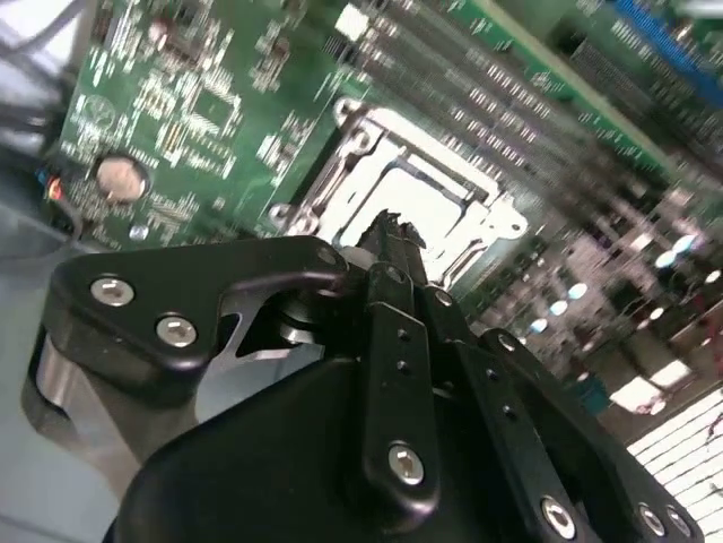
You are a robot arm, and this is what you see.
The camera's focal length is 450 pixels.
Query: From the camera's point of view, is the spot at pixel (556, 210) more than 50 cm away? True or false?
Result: False
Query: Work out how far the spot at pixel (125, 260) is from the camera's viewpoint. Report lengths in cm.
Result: 7.8
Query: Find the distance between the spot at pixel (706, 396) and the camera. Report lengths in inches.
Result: 8.3
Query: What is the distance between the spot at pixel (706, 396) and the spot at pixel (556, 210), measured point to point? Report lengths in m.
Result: 0.115
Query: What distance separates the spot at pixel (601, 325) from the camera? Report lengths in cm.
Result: 23.6
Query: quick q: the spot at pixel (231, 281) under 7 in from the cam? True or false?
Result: True
